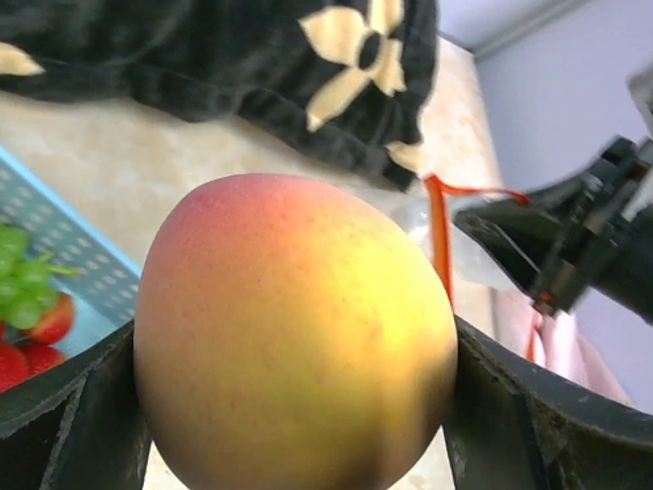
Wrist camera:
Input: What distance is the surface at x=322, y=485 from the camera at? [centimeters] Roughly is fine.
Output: 9 centimeters
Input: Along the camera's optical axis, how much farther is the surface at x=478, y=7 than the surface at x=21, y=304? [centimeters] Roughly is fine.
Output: 61 centimeters
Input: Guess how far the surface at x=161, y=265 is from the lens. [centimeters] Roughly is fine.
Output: 10 centimeters
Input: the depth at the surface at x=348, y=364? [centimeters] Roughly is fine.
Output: 9 centimeters
